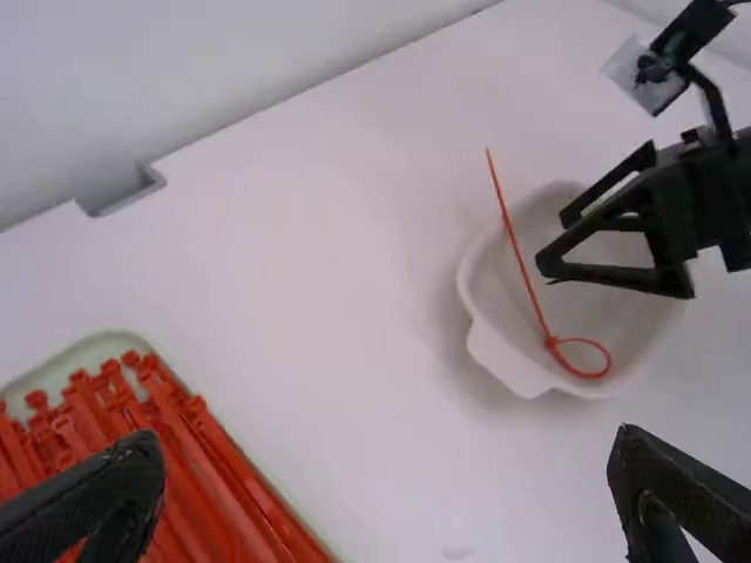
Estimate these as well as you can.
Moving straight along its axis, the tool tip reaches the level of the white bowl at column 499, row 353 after 174 mm.
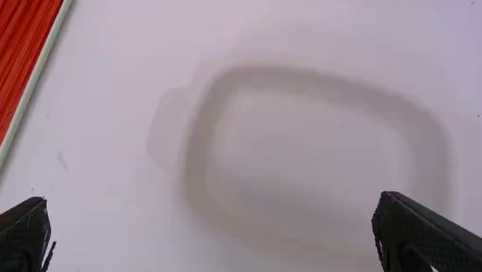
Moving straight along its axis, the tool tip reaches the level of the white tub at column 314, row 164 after 148 mm.
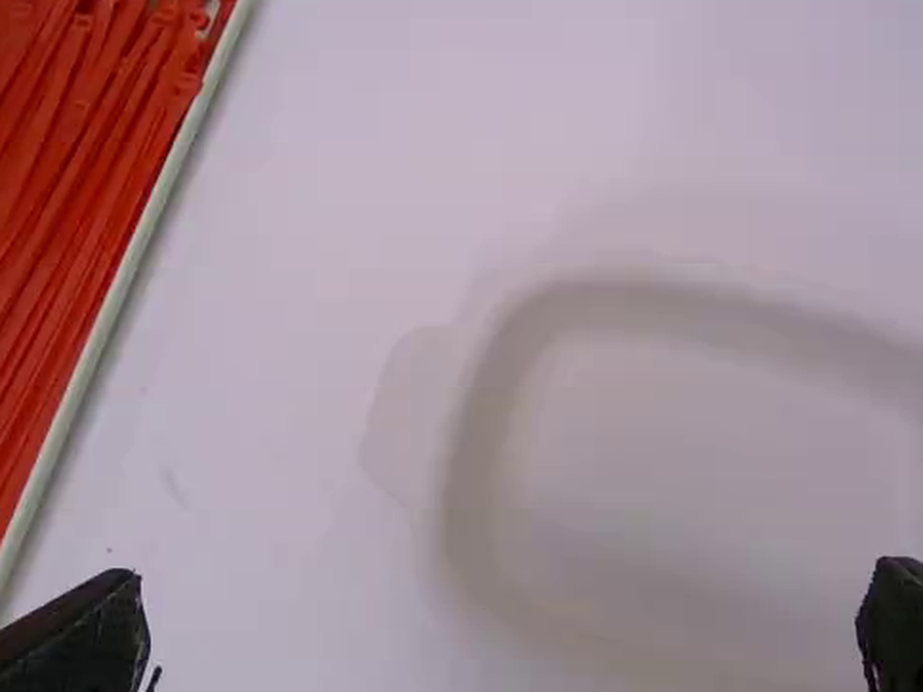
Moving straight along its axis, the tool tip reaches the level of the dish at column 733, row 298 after 200 mm.
